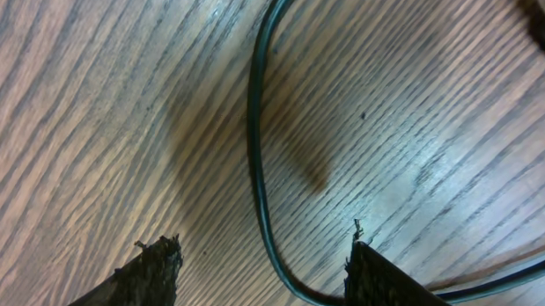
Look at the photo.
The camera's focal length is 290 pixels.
Along the viewing direction, how far away is point <460, 69>?

9.8 cm

Not the pixel distance, the real one: how far is point <412, 118> from point <152, 158>?

10.1 cm

So how far away from us is point <412, 118> in this picture?

10.5 cm

What's the range from the camera to point <210, 136>?

11.0 cm

Which has the lower depth value, point <435, 39> or point <46, 186>?

Point <435, 39>

